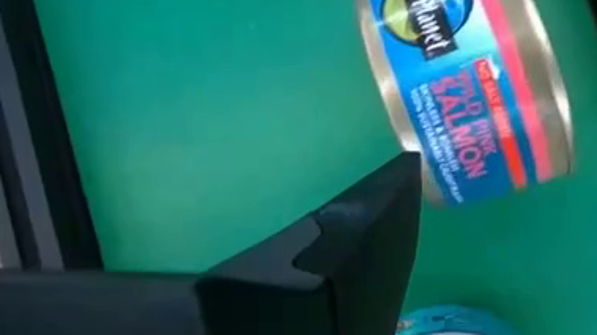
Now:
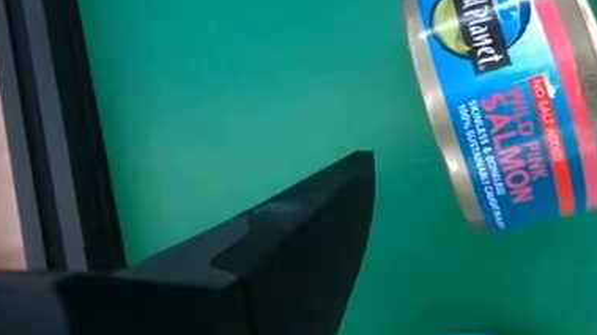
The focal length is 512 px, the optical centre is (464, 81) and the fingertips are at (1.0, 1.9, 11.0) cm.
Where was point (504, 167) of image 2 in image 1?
[456, 145]
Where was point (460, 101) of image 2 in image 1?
[412, 86]
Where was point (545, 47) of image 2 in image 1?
[489, 32]
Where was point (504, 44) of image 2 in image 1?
[450, 31]
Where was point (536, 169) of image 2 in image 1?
[486, 145]
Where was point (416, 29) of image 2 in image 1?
[368, 20]
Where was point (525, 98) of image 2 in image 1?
[472, 80]
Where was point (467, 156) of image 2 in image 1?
[421, 136]
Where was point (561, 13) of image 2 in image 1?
[502, 0]
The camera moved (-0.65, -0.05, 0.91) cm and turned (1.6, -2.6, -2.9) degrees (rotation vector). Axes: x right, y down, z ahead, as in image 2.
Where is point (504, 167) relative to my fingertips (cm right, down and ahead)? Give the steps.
Same point in image 1: (456, 145)
Lens distortion: small
With the camera's turn undone = (456, 145) rotated by (-1.6, 2.6, 2.9) degrees = (476, 160)
Shift in x = 476 − 504 = -28 px
Pixels from centre = 476 − 464 = 12 px
Depth = (focal length × move right − pixels from centre × move ahead) ÷ shift = (512 × (-0.65) − 12 × 0.91) ÷ (-28) = (-332.8 − 10.92) ÷ (-28) = -343.72 ÷ (-28) = 12.3 cm
Right of the camera = (x − centre x) × depth ÷ focal length = (504 − 464) × 12.3 ÷ 512 = 1.0 cm
Down from the camera = (y − centre y) × depth ÷ focal length = (167 − 81) × 12.3 ÷ 512 = 2.1 cm
From the fingertips = (right, down, depth) − fingertips = (1.0, 2.1, 12.3) − (1.0, 1.9, 11.0) = (0.0, 0.2, 1.3) cm
Is that point where the fingertips would close? maybe
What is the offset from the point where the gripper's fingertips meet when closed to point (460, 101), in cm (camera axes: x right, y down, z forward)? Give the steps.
Same point in image 1: (412, 86)
Lens distortion: small
With the camera's turn undone = (412, 86) rotated by (-1.6, 2.6, 2.9) degrees = (435, 98)
Shift in x = 435 − 460 = -25 px
Pixels from centre = 435 − 464 = -29 px
Depth = (focal length × move right − pixels from centre × move ahead) ÷ shift = (512 × (-0.65) − (-29) × 0.91) ÷ (-25) = (-332.8 − (-26.39)) ÷ (-25) = -306.41 ÷ (-25) = 12.3 cm
Right of the camera = (x − centre x) × depth ÷ focal length = (460 − 464) × 12.3 ÷ 512 = -0.1 cm
Down from the camera = (y − centre y) × depth ÷ focal length = (101 − 81) × 12.3 ÷ 512 = 0.5 cm
From the fingertips = (right, down, depth) − fingertips = (-0.1, 0.5, 12.3) − (1.0, 1.9, 11.0) = (-1.1, -1.4, 1.3) cm
Is that point where the fingertips would close? no
